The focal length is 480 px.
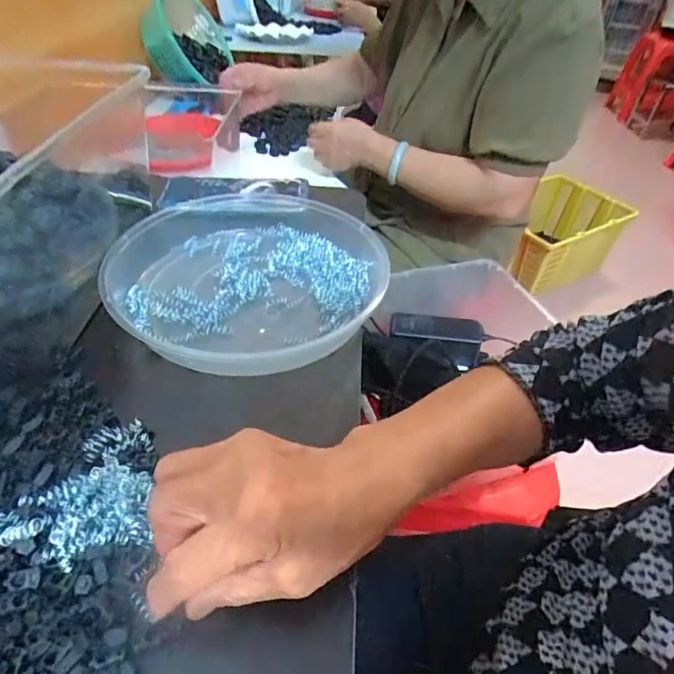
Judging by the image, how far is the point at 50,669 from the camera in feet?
0.70

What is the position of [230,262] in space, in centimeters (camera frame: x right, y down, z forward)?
(-10.1, -7.0, 44.9)

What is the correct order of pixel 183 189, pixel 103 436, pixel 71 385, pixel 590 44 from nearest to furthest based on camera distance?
1. pixel 103 436
2. pixel 71 385
3. pixel 183 189
4. pixel 590 44

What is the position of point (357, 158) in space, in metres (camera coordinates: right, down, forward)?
(0.035, -0.308, 0.823)

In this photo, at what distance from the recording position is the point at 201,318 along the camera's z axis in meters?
0.39

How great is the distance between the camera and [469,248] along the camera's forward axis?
91.1 centimetres

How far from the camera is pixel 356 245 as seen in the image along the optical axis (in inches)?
18.07

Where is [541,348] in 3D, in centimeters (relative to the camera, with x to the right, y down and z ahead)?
(13.8, 0.8, 32.2)

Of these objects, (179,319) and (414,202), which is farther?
(414,202)

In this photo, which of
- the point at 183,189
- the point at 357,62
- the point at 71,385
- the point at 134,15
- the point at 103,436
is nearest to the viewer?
the point at 103,436

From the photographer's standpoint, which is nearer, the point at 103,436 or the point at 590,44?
the point at 103,436

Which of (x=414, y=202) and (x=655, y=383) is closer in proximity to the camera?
(x=655, y=383)

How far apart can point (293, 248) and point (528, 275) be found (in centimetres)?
132.2

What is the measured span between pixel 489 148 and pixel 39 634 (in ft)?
2.33

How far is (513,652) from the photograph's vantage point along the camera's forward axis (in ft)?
0.93

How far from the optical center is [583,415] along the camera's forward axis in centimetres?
30.7

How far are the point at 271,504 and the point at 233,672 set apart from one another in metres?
0.10

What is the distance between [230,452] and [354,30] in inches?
63.70

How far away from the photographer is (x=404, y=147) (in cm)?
76.2

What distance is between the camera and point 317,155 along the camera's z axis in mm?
815

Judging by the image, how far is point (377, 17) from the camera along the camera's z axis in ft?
5.05

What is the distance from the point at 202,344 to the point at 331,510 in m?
0.21

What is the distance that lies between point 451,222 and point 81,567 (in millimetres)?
764
